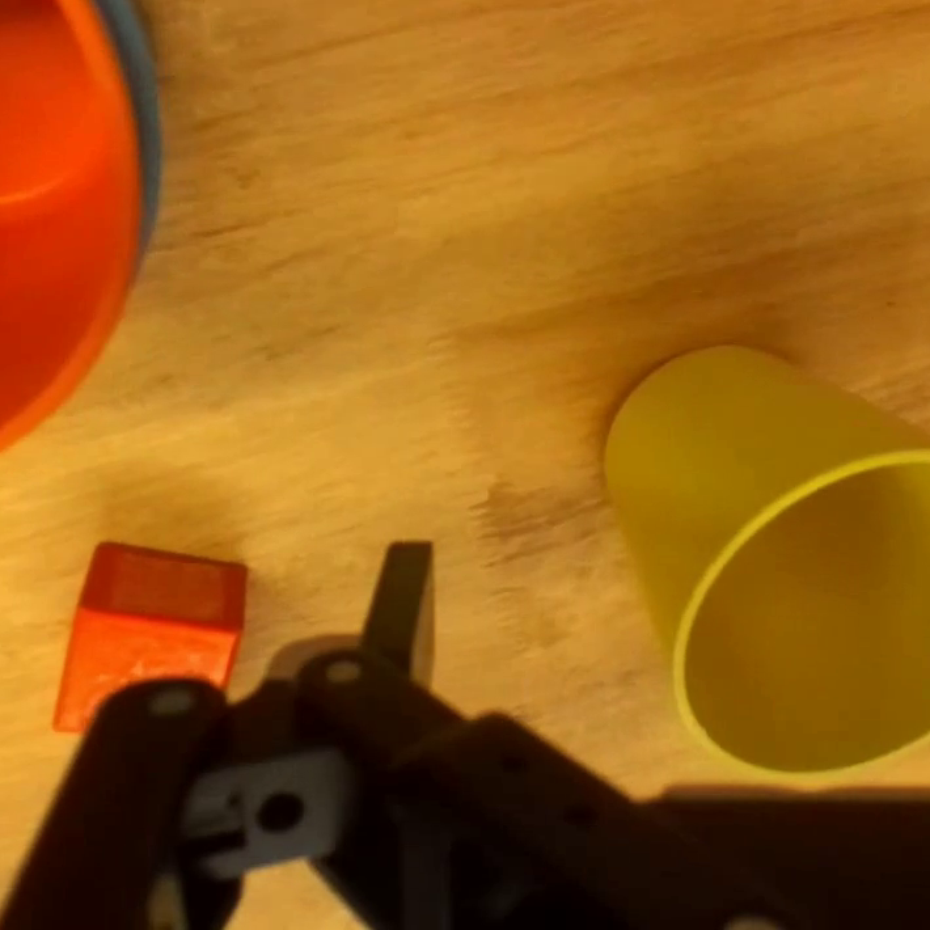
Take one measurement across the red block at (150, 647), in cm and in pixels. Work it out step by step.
Actual span ≈ 3.6 cm
Endpoints: (70, 634), (233, 662)
Apparent span = √((233 − 70)² + (662 − 634)²) = 165 px
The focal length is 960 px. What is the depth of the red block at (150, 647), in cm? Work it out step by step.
Distance from the camera = focal length × actual span / apparent span = 960 × 3.6 / 165 = 20.9 cm
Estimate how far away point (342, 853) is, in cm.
11.5
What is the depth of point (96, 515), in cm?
23.4
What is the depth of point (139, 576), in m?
0.23
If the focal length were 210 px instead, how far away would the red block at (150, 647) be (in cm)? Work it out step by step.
Distance from the camera = focal length × actual span / apparent span = 210 × 3.6 / 165 = 4.6 cm
